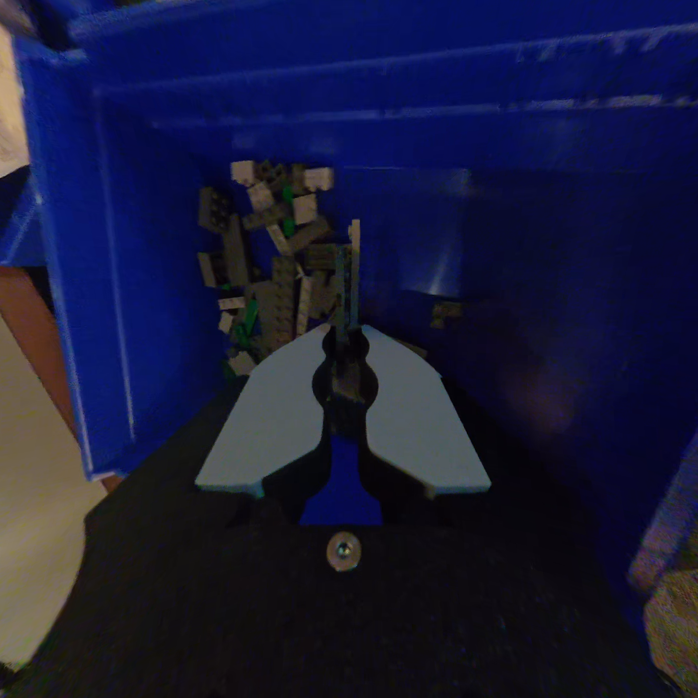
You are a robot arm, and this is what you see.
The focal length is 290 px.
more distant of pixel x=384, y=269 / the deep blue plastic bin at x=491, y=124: pixel x=384, y=269
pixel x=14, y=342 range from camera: 10.1 inches
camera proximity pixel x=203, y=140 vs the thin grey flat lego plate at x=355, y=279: the thin grey flat lego plate at x=355, y=279
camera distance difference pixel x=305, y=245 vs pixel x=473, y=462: 4.6 inches
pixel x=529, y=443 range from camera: 6.8 inches
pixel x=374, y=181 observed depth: 6.6 inches
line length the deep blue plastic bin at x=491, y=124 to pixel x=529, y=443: 6.4 inches
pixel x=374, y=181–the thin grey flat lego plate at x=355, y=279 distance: 3.0 inches
